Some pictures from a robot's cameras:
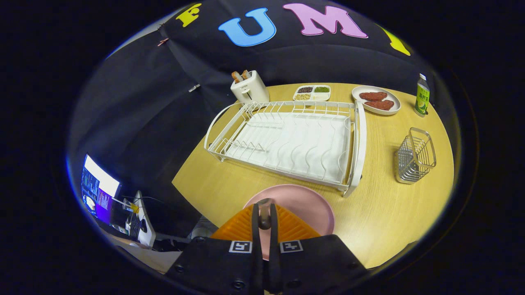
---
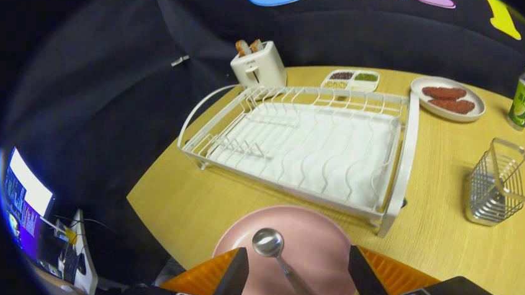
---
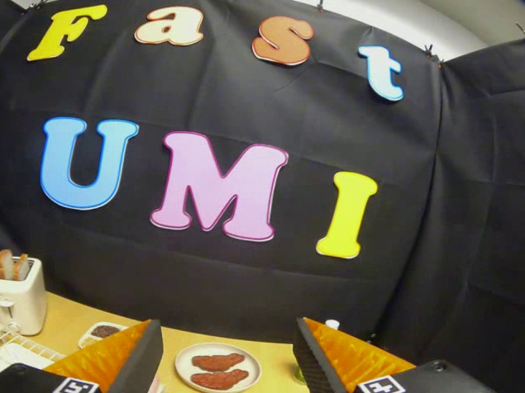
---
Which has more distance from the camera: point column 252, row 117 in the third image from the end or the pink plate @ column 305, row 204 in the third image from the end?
Point column 252, row 117 in the third image from the end
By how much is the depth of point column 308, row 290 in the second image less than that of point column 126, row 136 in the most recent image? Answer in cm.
50.1 cm
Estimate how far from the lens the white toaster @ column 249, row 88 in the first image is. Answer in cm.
About 46.4 cm
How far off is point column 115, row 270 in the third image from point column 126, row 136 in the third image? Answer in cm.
About 45.3 cm
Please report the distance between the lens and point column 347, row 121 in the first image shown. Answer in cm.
About 33.3 cm
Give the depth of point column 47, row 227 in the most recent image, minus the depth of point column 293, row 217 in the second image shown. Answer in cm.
38.3 cm
